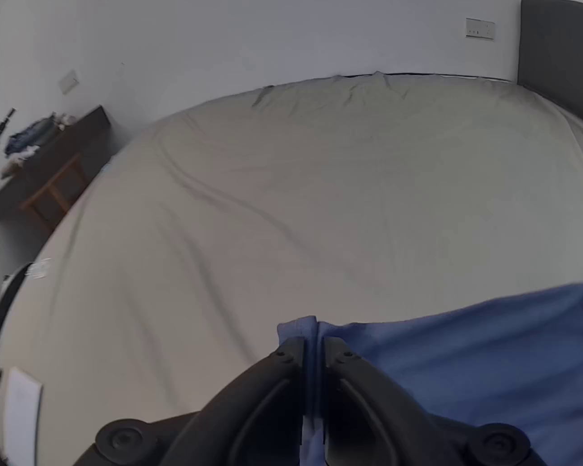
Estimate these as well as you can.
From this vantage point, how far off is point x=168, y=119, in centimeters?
111.6 cm
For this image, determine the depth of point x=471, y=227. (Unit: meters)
0.307 m
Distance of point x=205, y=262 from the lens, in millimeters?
373 mm
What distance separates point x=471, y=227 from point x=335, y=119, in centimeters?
47.5 cm
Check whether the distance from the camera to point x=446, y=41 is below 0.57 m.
No
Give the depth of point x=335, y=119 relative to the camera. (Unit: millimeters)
645 mm
